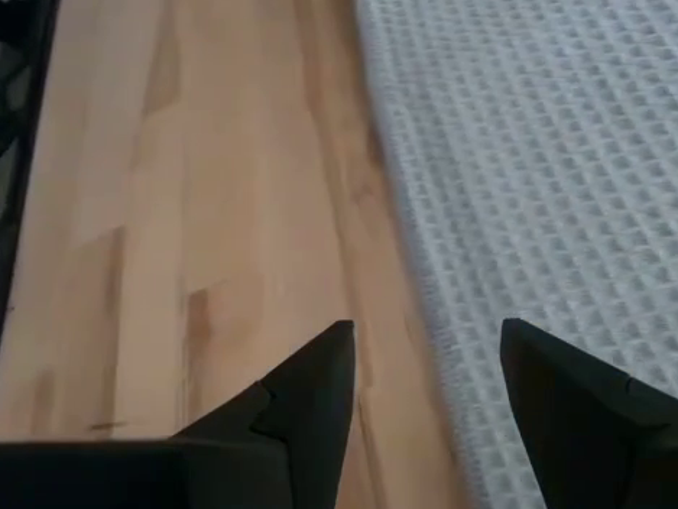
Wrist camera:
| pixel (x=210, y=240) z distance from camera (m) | 0.24 |
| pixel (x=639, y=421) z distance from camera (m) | 0.06 |
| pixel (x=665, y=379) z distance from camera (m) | 0.13 |
